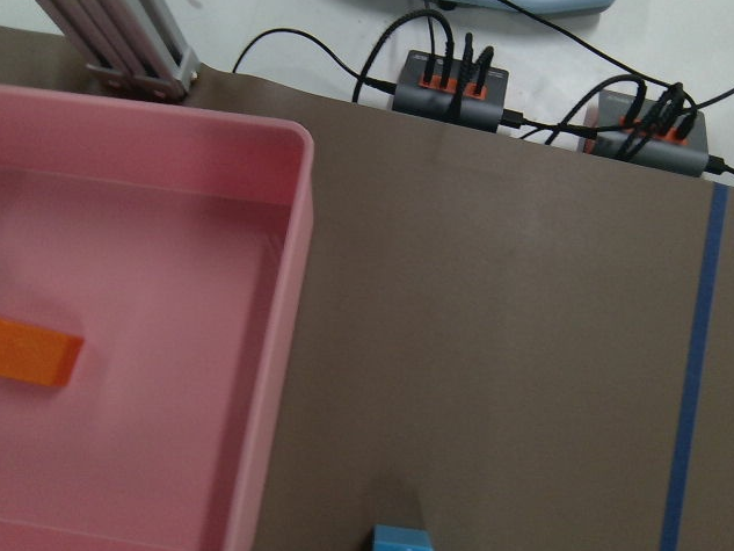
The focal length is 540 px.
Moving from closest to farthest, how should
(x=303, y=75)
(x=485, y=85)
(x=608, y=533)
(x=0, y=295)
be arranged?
(x=608, y=533), (x=0, y=295), (x=485, y=85), (x=303, y=75)

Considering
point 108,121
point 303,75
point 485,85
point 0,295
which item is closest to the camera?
point 108,121

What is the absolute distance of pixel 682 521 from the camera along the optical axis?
31.8cm

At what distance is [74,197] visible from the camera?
0.361m

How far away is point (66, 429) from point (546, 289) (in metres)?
0.313

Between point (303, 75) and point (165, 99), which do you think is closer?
point (165, 99)

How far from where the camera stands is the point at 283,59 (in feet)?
1.645

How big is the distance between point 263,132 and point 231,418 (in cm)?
17.3

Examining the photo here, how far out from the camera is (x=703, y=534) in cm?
31.6

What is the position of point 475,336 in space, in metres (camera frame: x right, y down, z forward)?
(0.069, 0.039, 0.342)

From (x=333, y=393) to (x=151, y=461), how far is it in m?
0.116

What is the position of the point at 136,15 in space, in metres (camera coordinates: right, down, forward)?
(-0.126, -0.142, 0.292)

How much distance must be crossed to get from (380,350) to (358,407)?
0.038m

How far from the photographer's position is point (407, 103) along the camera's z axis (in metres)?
0.460

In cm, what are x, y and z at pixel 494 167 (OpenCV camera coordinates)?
(8.7, -7.4, 36.6)

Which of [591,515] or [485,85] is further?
[485,85]

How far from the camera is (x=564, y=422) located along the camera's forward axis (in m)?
0.330

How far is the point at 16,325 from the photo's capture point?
315mm

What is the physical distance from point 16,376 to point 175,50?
223 millimetres

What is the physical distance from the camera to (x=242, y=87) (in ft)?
1.236

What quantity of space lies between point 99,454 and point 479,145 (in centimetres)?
31.4

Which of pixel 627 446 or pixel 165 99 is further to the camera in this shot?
pixel 165 99

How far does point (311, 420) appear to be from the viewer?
0.331 meters
